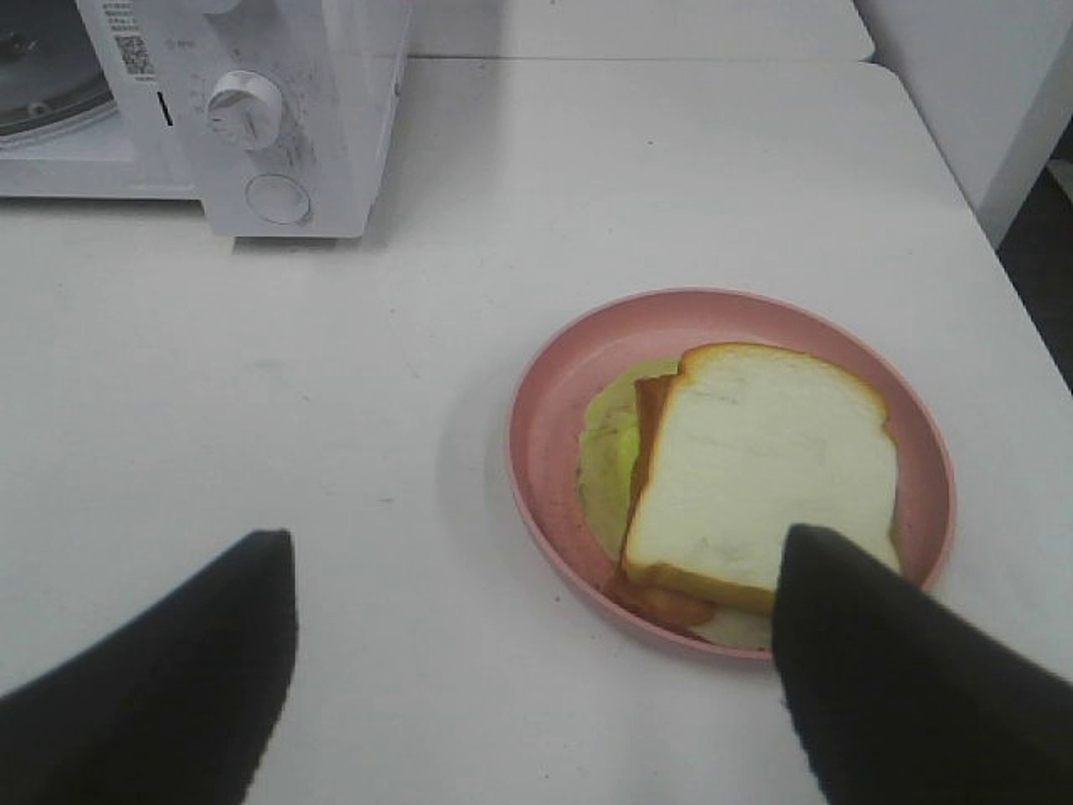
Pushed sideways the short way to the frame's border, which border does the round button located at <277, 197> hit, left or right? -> left
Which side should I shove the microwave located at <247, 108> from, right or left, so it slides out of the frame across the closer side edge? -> right
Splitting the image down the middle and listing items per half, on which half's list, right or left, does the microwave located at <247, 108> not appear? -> right
